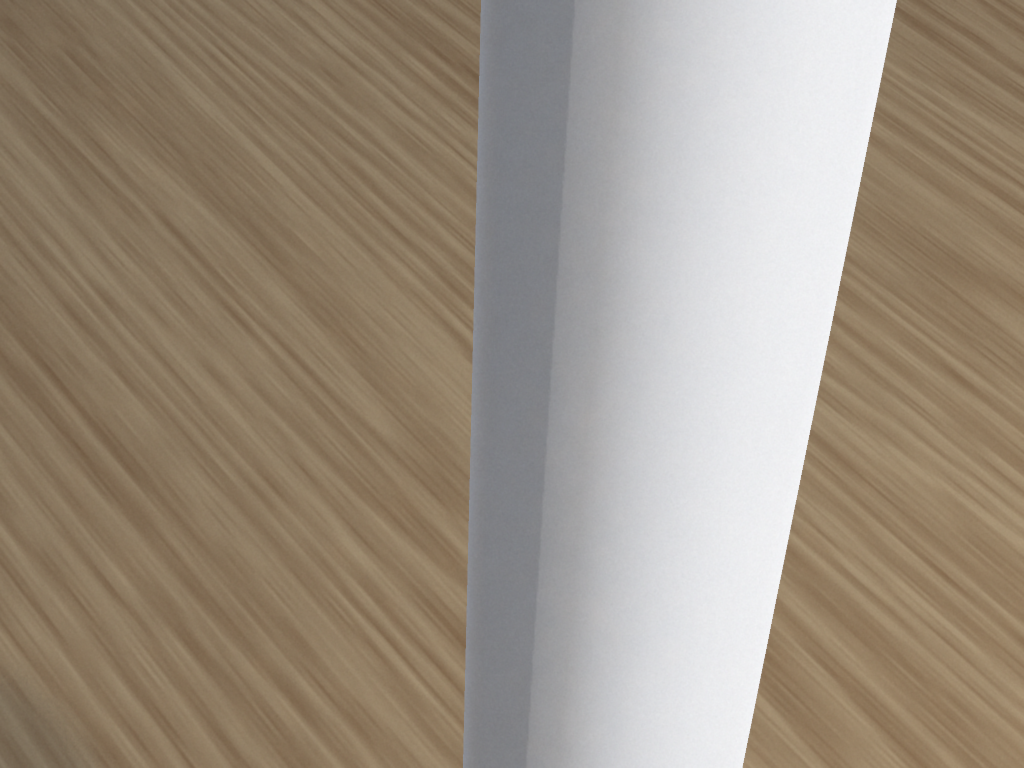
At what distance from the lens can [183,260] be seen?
2.977ft

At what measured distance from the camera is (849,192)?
21.1 cm

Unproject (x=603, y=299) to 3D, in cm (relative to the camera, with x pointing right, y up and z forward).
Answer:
(1.0, 1.0, 20.9)

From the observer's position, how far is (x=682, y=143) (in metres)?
0.192

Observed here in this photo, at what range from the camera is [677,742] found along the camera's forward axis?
10.50 inches

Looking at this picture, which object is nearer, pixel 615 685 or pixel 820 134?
pixel 820 134

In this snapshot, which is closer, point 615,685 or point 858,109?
point 858,109

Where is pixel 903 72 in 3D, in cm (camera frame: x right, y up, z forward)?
(21.3, 16.9, 100.7)

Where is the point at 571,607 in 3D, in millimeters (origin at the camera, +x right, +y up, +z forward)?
(8, -30, 247)

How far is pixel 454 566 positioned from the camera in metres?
0.790

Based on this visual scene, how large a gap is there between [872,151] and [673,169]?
2.607 ft

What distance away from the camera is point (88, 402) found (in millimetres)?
847

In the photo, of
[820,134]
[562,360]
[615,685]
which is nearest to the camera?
[820,134]

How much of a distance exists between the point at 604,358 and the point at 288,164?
757 millimetres

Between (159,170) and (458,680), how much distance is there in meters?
0.341

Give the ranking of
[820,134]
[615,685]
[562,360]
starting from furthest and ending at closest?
[615,685] → [562,360] → [820,134]

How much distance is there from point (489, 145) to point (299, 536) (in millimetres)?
600

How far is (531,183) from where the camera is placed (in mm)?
206

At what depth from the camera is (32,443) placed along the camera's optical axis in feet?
2.728

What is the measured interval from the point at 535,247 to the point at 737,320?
24 millimetres

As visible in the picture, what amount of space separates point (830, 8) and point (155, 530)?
650mm

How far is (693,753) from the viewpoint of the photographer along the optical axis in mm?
271

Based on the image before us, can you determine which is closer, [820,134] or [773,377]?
[820,134]
